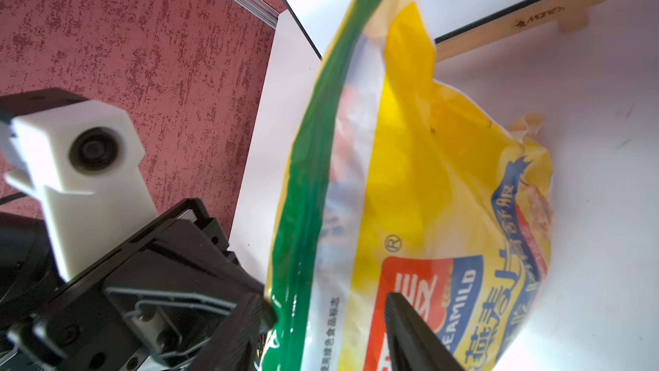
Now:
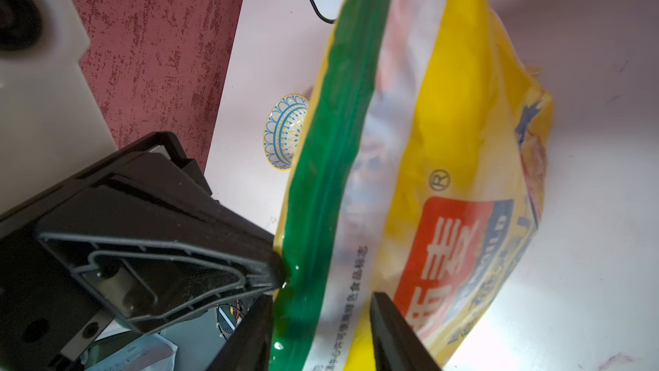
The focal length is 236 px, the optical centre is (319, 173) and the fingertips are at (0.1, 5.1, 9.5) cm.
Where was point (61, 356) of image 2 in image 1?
out of view
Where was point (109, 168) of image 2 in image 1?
[152, 234]
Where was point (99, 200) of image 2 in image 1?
[145, 261]
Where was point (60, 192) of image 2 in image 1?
[119, 254]
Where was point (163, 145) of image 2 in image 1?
[191, 209]
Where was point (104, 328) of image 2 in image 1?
[142, 362]
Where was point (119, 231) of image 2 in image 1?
[156, 286]
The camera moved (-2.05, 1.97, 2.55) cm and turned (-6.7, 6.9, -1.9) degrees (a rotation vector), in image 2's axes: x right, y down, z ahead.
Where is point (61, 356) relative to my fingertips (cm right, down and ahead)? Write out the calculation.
Match in image 1: out of view, so can't triangulate
Estimated depth ≈ 10.0 cm
Right of the camera ≈ -11.0 cm
Down from the camera ≈ 7.2 cm
From the fingertips = (right, down, depth) − fingertips = (-11.0, 7.2, 10.0) − (0.1, 5.1, 9.5) = (-11.1, 2.1, 0.5) cm
Between the fingers? no
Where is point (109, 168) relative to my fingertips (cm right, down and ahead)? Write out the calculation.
Match in image 1: (152, 234)
Lens distortion: small, but non-square pixels can throw off triangulation
Estimated depth ≈ 10.1 cm
Right of the camera = (x − centre x) × depth / focal length = (109 − 319) × 10.1 / 236 = -9.0 cm
Down from the camera = (y − centre y) × depth / focal length = (168 − 173) × 10.1 / 236 = -0.2 cm
From the fingertips = (right, down, depth) − fingertips = (-9.0, -0.2, 10.1) − (0.1, 5.1, 9.5) = (-9.1, -5.3, 0.6) cm
Between the fingers? no
